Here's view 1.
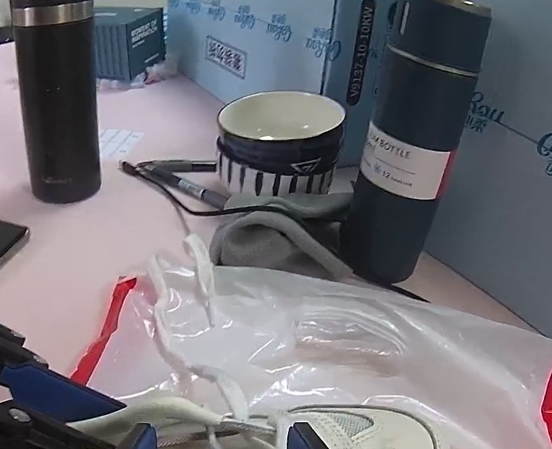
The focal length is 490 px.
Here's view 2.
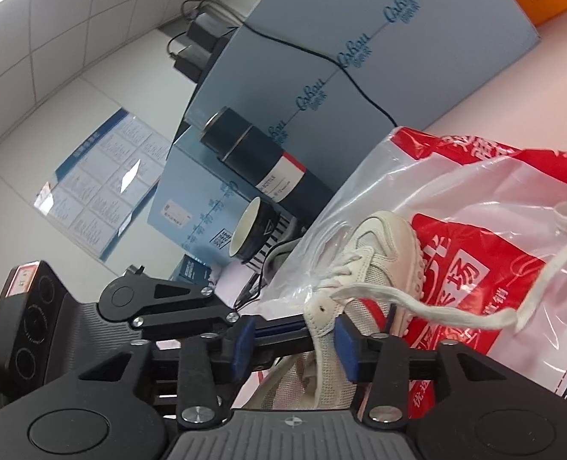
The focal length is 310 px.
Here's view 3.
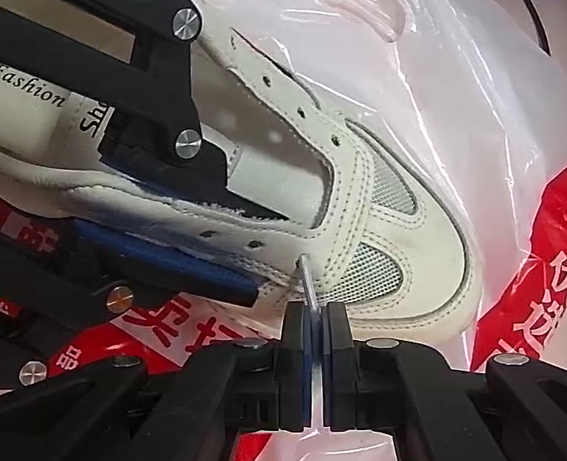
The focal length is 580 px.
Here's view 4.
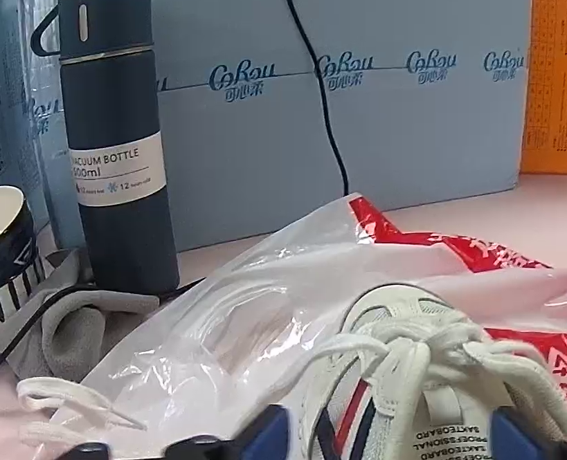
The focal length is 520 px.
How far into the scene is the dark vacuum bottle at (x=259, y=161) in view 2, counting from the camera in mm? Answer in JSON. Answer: {"estimate_mm": 416}
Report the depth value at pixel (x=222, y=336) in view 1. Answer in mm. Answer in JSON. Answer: {"estimate_mm": 297}
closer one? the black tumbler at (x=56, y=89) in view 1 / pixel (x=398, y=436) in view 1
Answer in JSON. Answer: {"estimate": "pixel (x=398, y=436) in view 1"}
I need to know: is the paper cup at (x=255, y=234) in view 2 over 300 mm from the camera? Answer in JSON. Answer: {"estimate": true}
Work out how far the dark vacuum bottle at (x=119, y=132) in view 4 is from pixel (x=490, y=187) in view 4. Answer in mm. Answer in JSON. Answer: {"estimate_mm": 389}
